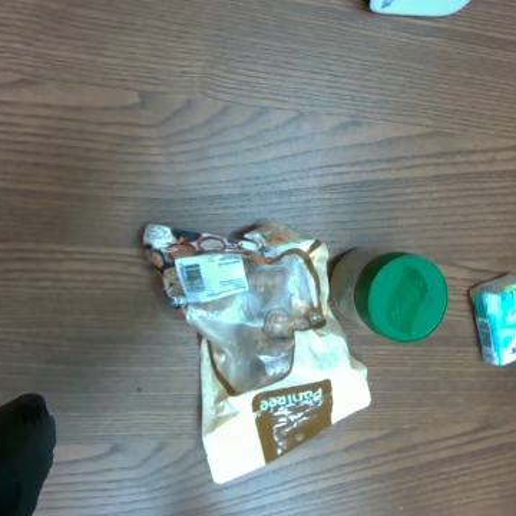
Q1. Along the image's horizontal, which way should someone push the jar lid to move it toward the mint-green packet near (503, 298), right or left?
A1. right

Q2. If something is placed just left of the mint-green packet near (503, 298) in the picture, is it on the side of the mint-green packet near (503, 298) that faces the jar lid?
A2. yes

